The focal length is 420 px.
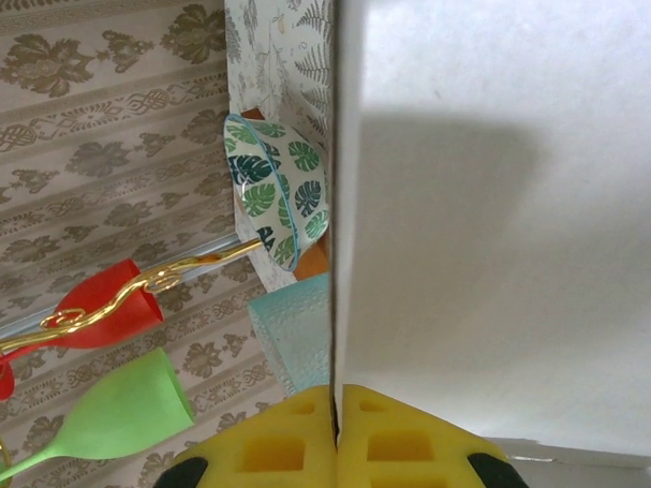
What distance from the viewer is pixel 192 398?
2.480ft

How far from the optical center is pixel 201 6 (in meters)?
0.388

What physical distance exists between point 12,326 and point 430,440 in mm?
870

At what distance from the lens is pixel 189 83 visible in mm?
461

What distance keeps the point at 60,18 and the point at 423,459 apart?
1.361ft

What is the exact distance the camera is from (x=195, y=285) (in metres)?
0.838

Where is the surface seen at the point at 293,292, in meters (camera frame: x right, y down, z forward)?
(-0.020, 0.030, 0.263)

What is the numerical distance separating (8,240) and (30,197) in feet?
0.296

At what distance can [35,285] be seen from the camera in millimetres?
664

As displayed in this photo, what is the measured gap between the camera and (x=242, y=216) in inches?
27.01

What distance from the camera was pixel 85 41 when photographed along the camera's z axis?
0.363m

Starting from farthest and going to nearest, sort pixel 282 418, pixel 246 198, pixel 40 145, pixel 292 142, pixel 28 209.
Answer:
pixel 28 209
pixel 40 145
pixel 246 198
pixel 292 142
pixel 282 418

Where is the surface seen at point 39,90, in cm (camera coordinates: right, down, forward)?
(-26.1, -14.0, 38.3)

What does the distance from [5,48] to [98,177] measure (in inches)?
7.82

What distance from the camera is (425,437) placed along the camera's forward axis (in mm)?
69

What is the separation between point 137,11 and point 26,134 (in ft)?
0.564

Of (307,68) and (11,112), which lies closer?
(307,68)

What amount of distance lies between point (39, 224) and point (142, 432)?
1.085 feet

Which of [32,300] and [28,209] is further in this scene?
[32,300]

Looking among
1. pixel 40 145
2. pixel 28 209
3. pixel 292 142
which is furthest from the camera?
pixel 28 209

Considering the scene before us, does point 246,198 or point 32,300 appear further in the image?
point 32,300

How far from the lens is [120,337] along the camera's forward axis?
1.475ft

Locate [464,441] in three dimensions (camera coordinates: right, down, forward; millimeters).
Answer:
(22, 31, 66)
